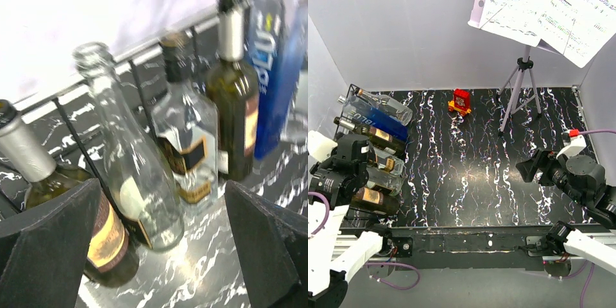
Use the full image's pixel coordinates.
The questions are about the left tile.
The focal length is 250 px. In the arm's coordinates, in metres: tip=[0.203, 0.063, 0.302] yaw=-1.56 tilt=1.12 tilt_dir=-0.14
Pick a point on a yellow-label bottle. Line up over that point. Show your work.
Yellow-label bottle: at (102, 237)
Spot straight below the gripper: (122, 199)
Offset right in the picture ≈ -0.020 m
Offset up in the picture ≈ -0.042 m
Picture right, in the arm's axes = (cos(yaw), sin(yaw)) = (cos(-1.56), sin(-1.56)) = (0.011, -1.000)
Picture up, in the arm's axes = (-sin(yaw), cos(yaw)) = (1.000, 0.011)
Move = offset right × picture right + offset up × picture up = -0.020 × (0.011, -1.000) + (-0.042) × (1.000, 0.011) = (-0.042, 0.020) m
Goal = tip + move = (0.203, 0.063) + (-0.042, 0.020) = (0.161, 0.083) m
Length of the move = √((-0.042)² + 0.020²) = 0.047 m
Lined up to begin with (within 0.02 m)? 0.047 ≥ 0.02, so no
